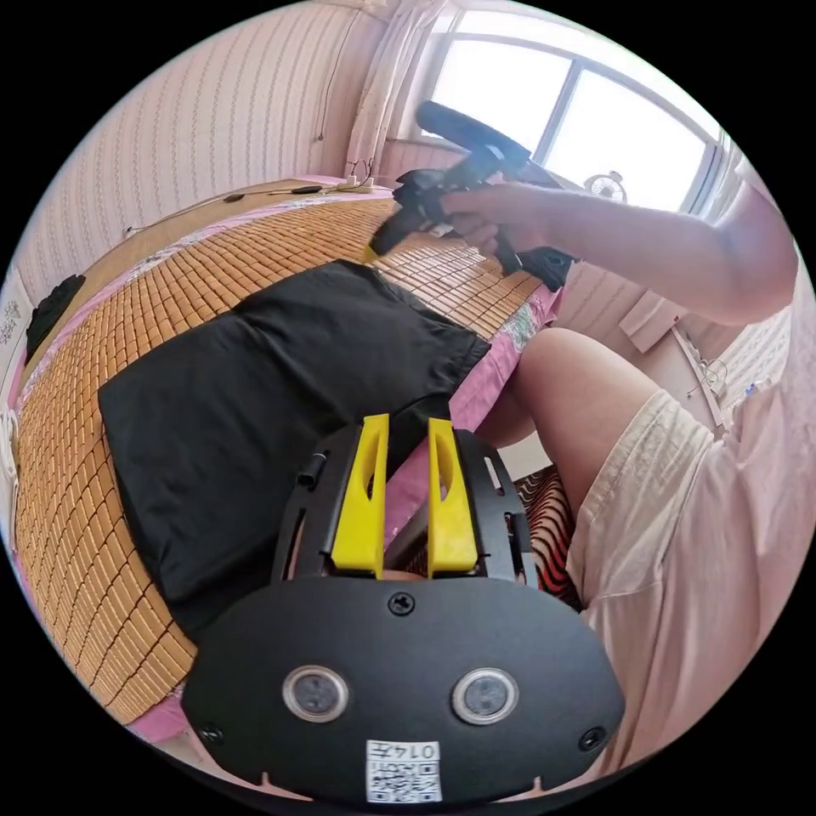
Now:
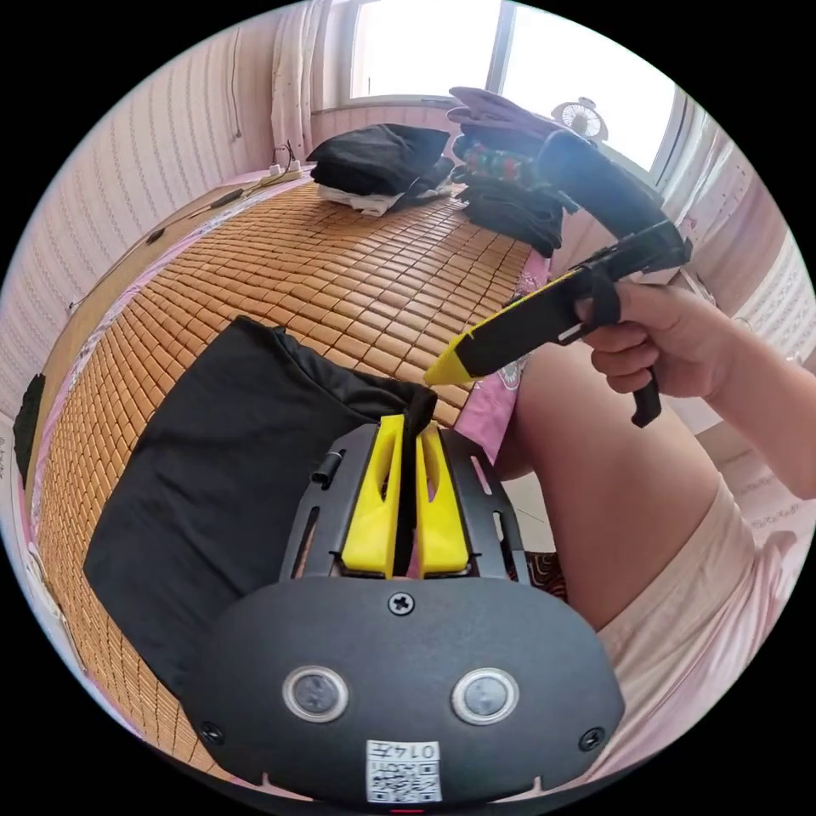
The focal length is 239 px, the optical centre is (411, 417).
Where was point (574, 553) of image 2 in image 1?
[572, 432]
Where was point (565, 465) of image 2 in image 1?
[561, 387]
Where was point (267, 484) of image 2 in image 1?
[387, 351]
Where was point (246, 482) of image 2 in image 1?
[370, 347]
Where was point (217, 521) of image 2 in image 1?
[340, 364]
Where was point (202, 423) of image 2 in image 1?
[335, 313]
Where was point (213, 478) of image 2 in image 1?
[342, 341]
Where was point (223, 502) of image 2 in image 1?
[348, 355]
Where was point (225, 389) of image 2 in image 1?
[355, 301]
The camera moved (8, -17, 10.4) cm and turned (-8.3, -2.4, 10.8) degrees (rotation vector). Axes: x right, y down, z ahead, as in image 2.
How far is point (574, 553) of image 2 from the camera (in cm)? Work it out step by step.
Match in image 1: (572, 432)
Lens distortion: too large to triangulate
Estimated depth ≈ 15.0 cm
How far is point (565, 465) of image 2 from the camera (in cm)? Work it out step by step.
Match in image 1: (561, 387)
Lens distortion: too large to triangulate
Estimated depth ≈ 18.3 cm
